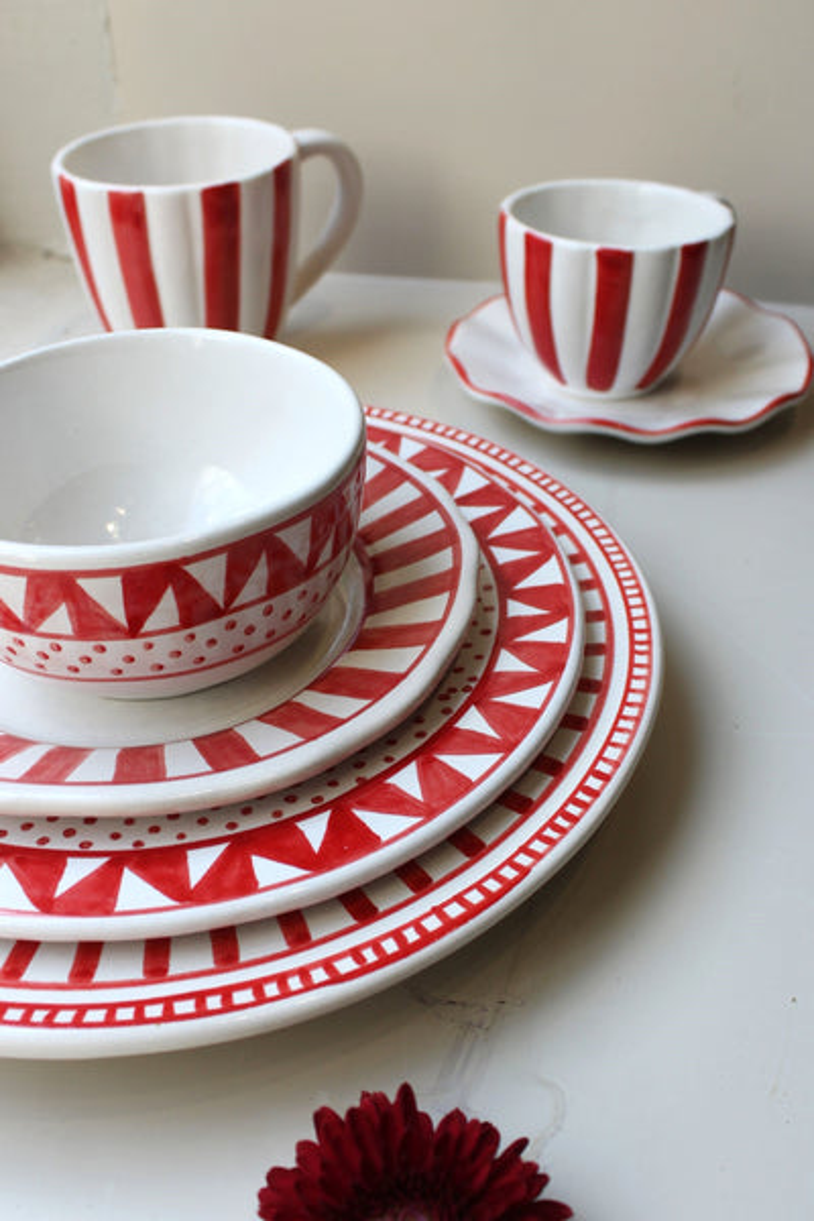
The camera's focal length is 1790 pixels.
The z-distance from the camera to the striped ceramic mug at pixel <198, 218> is 693 millimetres.
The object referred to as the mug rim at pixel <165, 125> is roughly 100 millimetres long.
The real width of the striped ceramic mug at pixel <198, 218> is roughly 116 millimetres.
